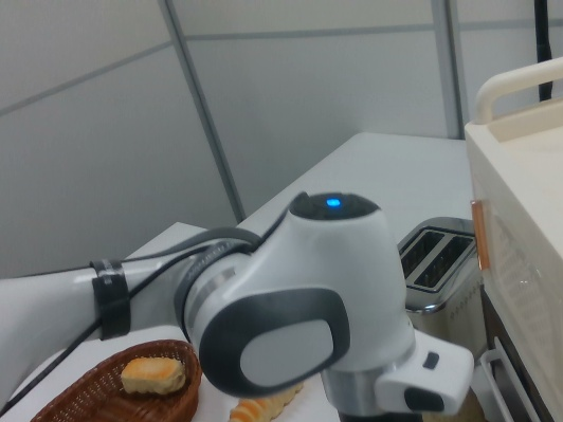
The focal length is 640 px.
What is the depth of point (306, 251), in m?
0.467
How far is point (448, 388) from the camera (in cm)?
50.6
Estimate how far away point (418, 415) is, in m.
0.568
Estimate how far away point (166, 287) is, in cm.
54.4
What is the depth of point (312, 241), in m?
0.466
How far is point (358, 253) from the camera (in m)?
0.472
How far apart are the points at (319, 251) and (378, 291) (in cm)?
5.8
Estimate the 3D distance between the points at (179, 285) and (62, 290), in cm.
8.9
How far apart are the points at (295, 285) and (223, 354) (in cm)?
7.1
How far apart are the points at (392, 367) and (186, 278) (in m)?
0.181
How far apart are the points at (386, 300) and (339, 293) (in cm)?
4.1
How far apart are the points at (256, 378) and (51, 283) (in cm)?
17.9
